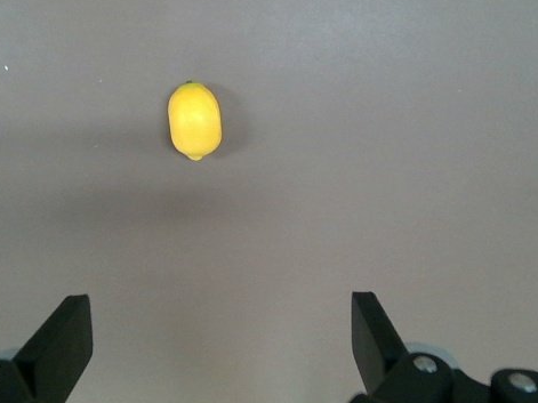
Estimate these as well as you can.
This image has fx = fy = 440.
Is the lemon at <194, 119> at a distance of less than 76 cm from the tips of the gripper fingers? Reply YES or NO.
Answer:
YES.
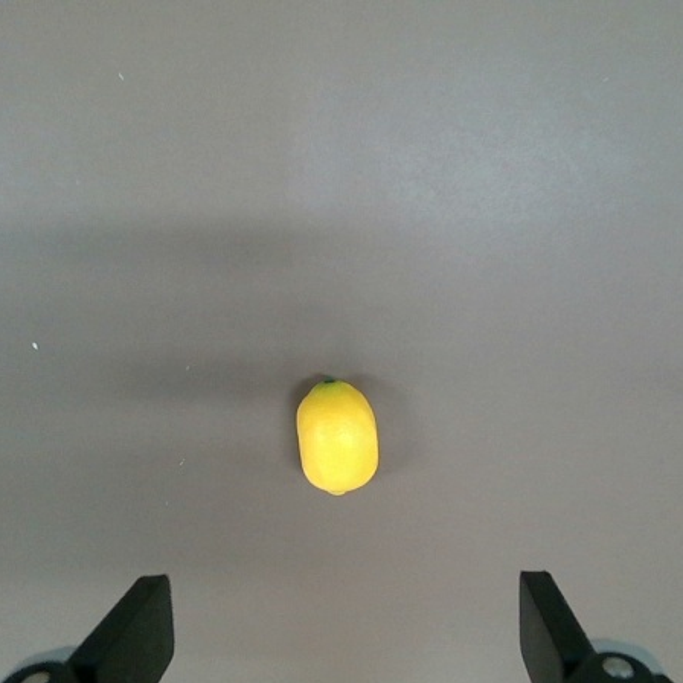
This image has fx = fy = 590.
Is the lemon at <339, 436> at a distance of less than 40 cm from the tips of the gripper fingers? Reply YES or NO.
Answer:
YES.
